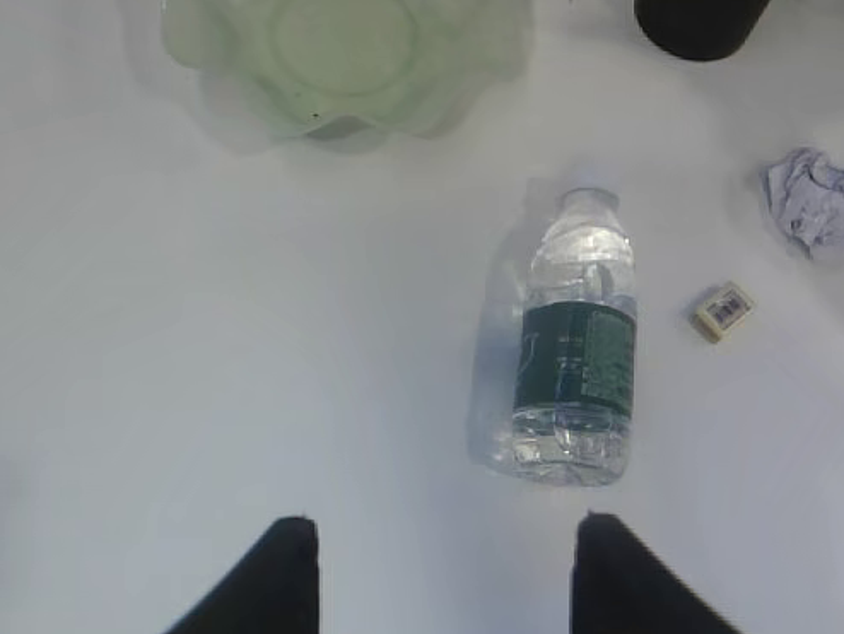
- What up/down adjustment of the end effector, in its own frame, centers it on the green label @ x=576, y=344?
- The gripper should go 7 centimetres down.
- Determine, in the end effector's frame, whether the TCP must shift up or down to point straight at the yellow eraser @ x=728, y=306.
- Shift down.
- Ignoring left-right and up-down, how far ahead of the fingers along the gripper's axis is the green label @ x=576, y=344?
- Approximately 29 centimetres.
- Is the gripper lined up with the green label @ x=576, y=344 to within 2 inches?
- no
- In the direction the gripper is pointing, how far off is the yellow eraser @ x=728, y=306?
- Estimated 36 centimetres.
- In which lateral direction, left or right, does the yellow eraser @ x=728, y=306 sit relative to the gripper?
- It's right for the yellow eraser @ x=728, y=306.
